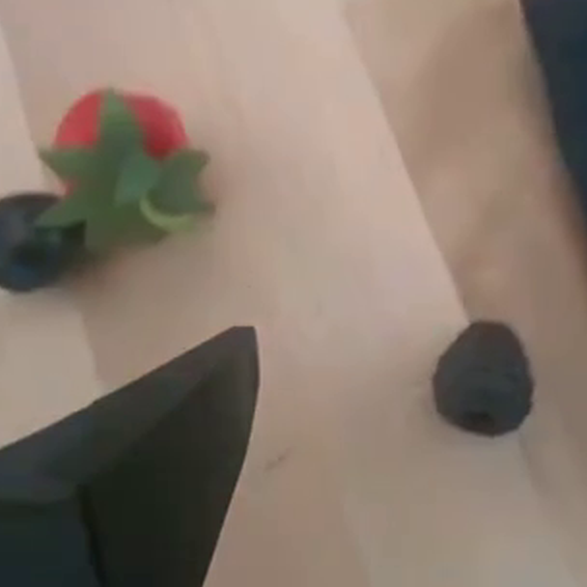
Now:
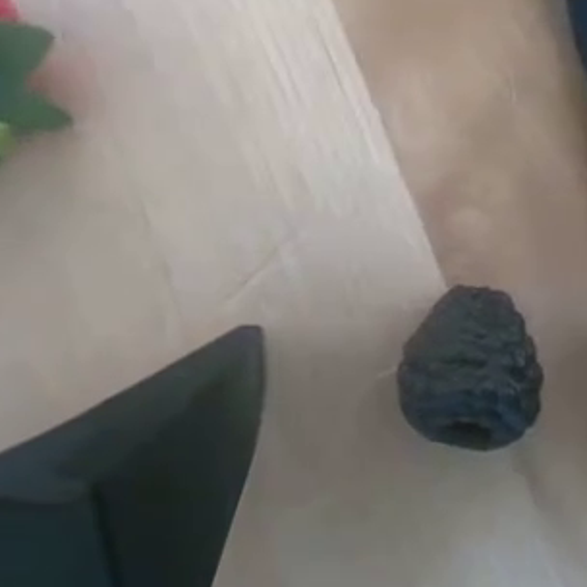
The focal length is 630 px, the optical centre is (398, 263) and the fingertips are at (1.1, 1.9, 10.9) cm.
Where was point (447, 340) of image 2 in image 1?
[466, 355]
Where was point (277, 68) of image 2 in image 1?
[350, 171]
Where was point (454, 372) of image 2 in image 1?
[470, 376]
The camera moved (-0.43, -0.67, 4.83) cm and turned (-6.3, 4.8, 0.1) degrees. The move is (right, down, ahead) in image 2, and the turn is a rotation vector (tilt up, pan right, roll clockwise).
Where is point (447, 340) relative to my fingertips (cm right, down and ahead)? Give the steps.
In image 1: (466, 355)
Lens distortion: small
Without the rotation = (466, 355) rotated by (6.3, -4.8, -0.1) degrees = (413, 285)
Parallax in y = 285 - 340 = -55 px
Pixels from centre = 285 - 263 = 22 px
Depth = (focal length * move down - pixels from centre * move ahead) / parallax = (630 * (-0.67) - 22 * 4.83) / (-55) = (-422.1 - 106.26) / (-55) = -528.36 / (-55) = 9.6 cm
Right of the camera = (x - centre x) * depth / focal length = (447 - 398) * 9.6 / 630 = 0.7 cm
Down from the camera = (y - centre y) * depth / focal length = (340 - 263) * 9.6 / 630 = 1.2 cm
From the fingertips = (right, down, depth) - fingertips = (0.7, 1.2, 9.6) - (1.1, 1.9, 10.9) = (-0.4, -0.7, -1.3) cm
Would closing now pinch that exact spot? maybe
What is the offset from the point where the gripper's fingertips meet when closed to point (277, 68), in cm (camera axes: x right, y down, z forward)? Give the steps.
In image 1: (350, 171)
Lens distortion: small
Without the rotation = (350, 171) rotated by (6.3, -4.8, -0.1) degrees = (294, 98)
Parallax in y = 98 - 68 = 30 px
Pixels from centre = 98 - 263 = -165 px
Depth = (focal length * move down - pixels from centre * move ahead) / parallax = (630 * (-0.67) - (-165) * 4.83) / 30 = (-422.1 - (-796.95)) / 30 = 374.85 / 30 = 12.5 cm
Right of the camera = (x - centre x) * depth / focal length = (277 - 398) * 12.5 / 630 = -2.4 cm
Down from the camera = (y - centre y) * depth / focal length = (68 - 263) * 12.5 / 630 = -3.9 cm
From the fingertips = (right, down, depth) - fingertips = (-2.4, -3.9, 12.5) - (1.1, 1.9, 10.9) = (-3.5, -5.8, 1.6) cm
Would closing now pinch that exact spot? no
